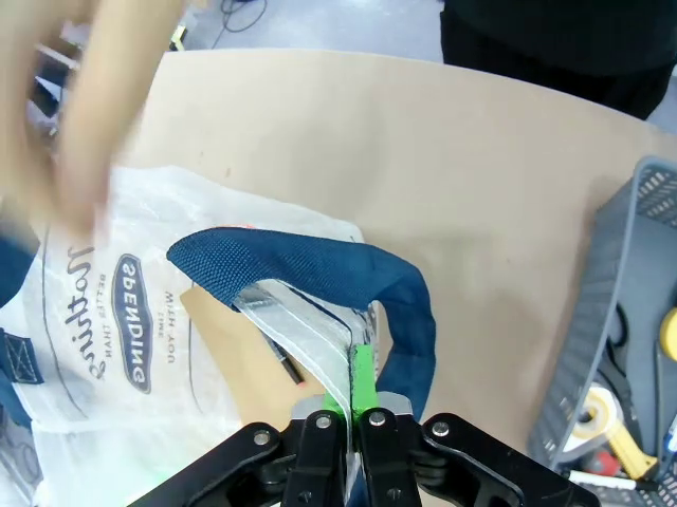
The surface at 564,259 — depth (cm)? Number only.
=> 30.9
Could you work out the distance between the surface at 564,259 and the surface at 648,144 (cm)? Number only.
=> 15.0
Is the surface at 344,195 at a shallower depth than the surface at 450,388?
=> Nope.
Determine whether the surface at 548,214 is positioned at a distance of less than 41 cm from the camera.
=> Yep.
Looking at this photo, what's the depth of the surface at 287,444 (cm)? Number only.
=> 9.3
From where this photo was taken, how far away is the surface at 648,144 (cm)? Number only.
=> 27.5
